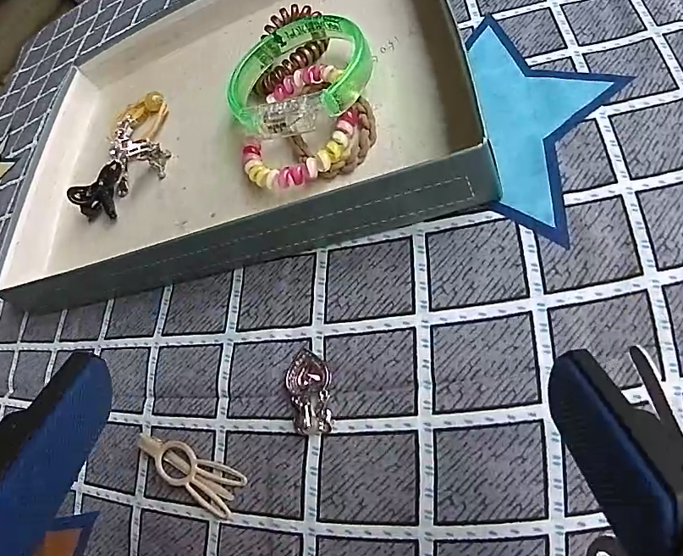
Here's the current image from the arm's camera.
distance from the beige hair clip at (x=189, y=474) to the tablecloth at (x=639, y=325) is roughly 18.1 centimeters
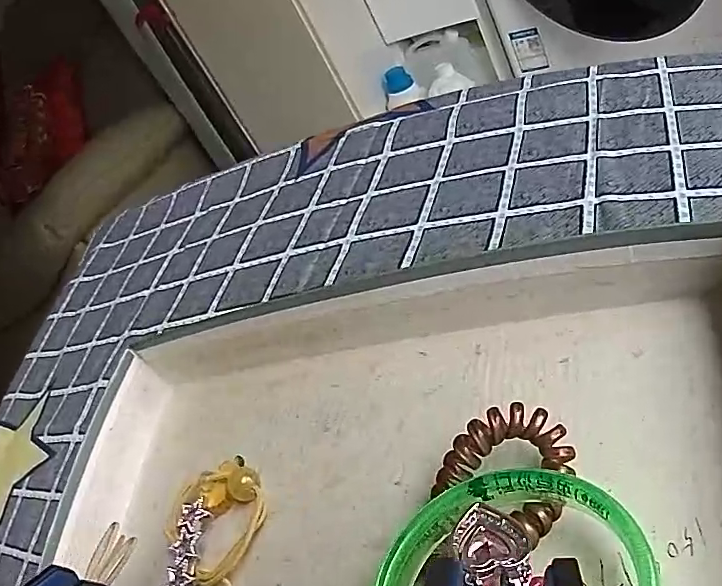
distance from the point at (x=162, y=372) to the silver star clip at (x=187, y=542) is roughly 11.1 centimeters
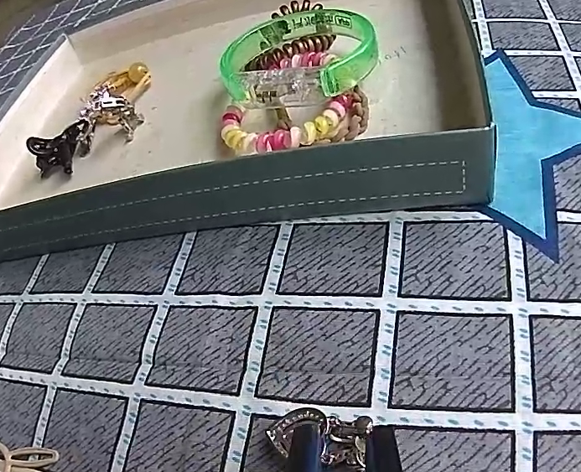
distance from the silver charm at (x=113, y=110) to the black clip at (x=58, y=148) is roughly 4.0 centimeters
